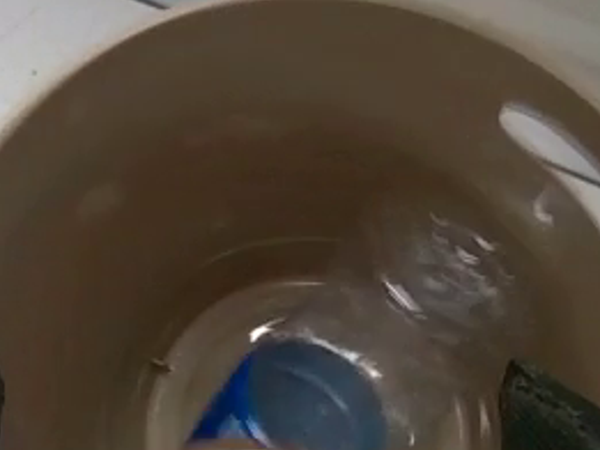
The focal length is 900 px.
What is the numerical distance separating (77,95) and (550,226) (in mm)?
137

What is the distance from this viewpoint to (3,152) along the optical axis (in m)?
0.21

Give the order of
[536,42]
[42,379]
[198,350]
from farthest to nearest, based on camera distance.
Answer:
[536,42] → [198,350] → [42,379]

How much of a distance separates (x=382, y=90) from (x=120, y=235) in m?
0.09

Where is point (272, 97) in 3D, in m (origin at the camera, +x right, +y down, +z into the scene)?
(-0.008, -0.035, 0.254)

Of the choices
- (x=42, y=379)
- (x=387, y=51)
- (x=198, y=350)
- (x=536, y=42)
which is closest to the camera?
(x=387, y=51)

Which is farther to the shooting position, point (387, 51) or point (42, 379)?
point (42, 379)

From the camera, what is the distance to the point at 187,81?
0.24m

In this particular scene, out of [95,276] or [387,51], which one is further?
[95,276]

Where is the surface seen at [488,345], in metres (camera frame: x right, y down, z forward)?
(0.063, 0.041, 0.301)

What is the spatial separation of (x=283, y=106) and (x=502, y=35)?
6.6cm

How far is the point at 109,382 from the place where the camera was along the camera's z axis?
304 millimetres

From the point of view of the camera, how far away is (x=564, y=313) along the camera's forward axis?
10.76 inches

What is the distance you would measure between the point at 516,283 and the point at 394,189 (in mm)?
49

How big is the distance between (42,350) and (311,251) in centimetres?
9.4

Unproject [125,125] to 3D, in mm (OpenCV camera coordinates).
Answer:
(-47, -26, 241)

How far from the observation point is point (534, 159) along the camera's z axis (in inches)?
9.88

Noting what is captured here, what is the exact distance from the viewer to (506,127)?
24.7 centimetres

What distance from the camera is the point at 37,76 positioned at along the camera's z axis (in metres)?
0.49

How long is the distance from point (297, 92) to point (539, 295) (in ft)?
0.32

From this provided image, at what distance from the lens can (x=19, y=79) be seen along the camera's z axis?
48.9cm

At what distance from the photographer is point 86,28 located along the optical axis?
0.50 m
